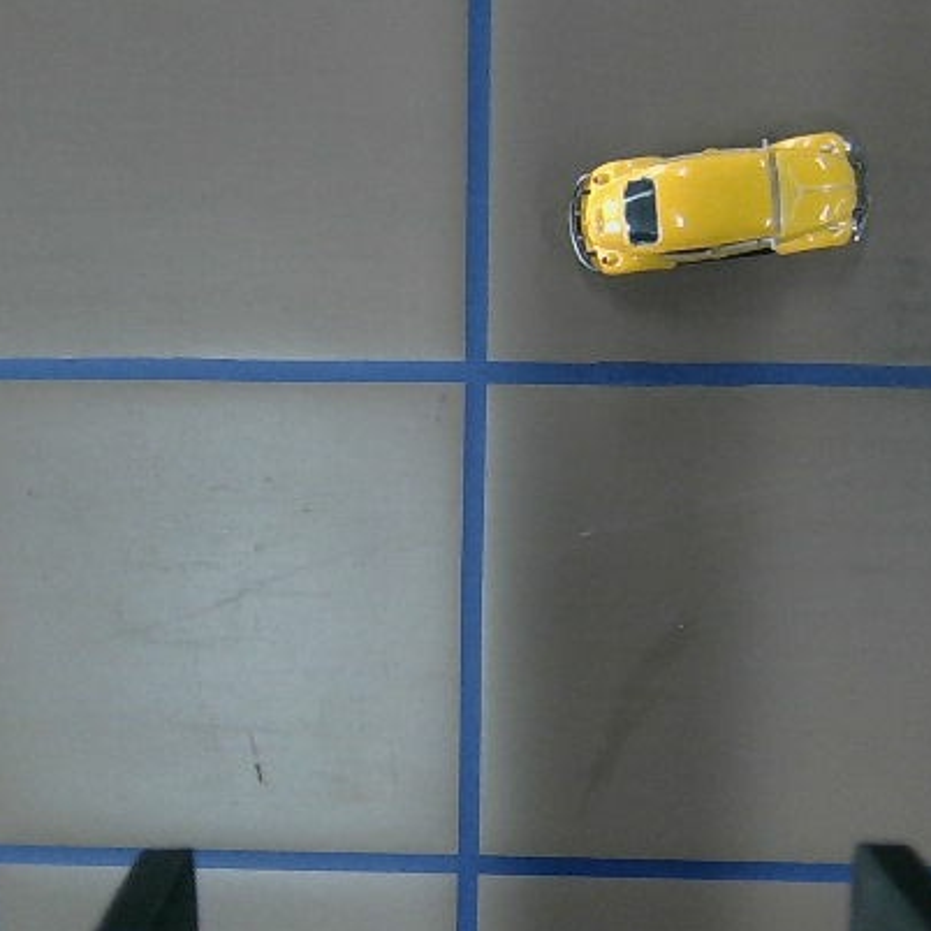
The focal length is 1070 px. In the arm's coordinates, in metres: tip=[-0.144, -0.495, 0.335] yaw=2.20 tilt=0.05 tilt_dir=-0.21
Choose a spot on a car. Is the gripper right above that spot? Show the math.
Car: at (774, 198)
Spot straight below the gripper: (501, 504)
Error right in the picture ≈ 0.109 m
Error up in the picture ≈ 0.131 m
Picture right, in the arm's axes = (cos(yaw), sin(yaw)) = (cos(2.20), sin(2.20)) = (-0.589, 0.808)
Picture up, in the arm's axes = (-sin(yaw), cos(yaw)) = (-0.808, -0.589)
Move = error right × picture right + error up × picture up = 0.109 × (-0.589, 0.808) + 0.131 × (-0.808, -0.589) = (-0.170, 0.011) m
Target = tip + move = (-0.144, -0.495) + (-0.170, 0.011) = (-0.314, -0.484) m
Distance to move = √((-0.170)² + 0.011²) = 0.170 m
Lined up (within 0.02 m)? 0.170 ≥ 0.02, so no
